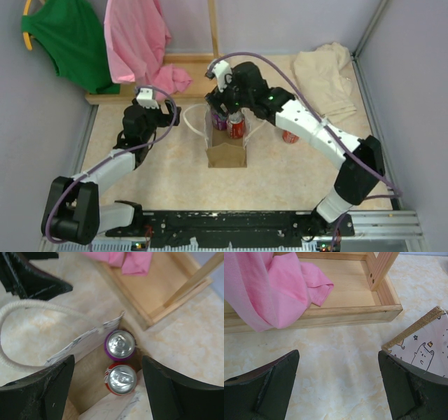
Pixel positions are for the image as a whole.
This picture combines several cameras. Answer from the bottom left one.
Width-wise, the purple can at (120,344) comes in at 0.060 meters.
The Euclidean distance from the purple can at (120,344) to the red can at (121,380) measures 0.067 meters.
